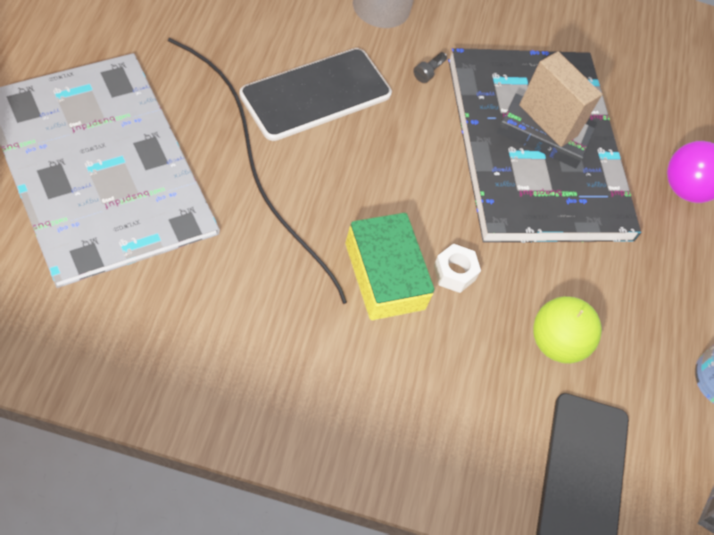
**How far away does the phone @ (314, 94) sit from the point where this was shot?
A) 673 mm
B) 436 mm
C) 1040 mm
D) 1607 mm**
C) 1040 mm

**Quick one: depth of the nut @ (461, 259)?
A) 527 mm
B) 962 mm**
B) 962 mm

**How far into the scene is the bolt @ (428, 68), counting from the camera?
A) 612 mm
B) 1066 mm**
B) 1066 mm

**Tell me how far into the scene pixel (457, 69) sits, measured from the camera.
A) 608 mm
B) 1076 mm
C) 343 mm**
B) 1076 mm

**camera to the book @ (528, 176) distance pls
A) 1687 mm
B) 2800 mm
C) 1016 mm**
C) 1016 mm

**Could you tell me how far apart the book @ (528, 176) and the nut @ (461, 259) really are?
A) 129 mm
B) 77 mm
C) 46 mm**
A) 129 mm

